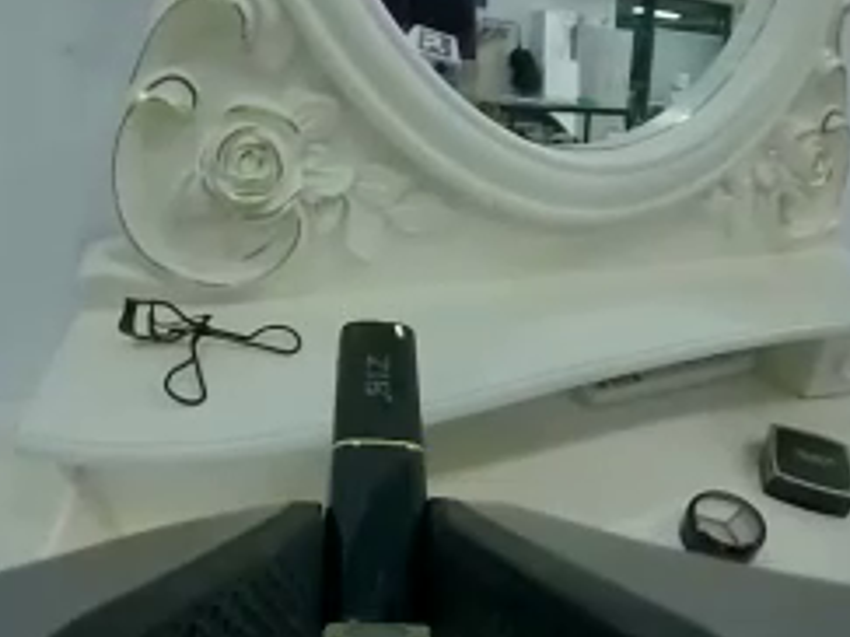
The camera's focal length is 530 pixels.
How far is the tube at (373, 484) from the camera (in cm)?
11.2
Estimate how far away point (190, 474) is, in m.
0.258
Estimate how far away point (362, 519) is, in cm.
10.2
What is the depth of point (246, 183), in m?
0.302
